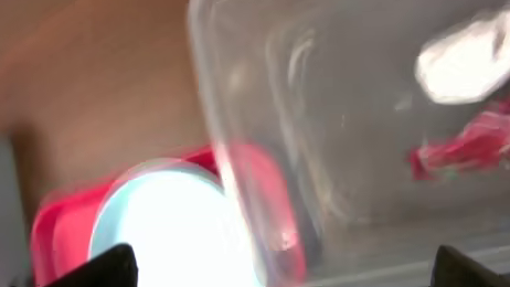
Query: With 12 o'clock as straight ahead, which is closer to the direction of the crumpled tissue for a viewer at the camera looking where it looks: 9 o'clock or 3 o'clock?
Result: 3 o'clock
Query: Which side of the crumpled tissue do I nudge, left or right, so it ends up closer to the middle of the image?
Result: Right
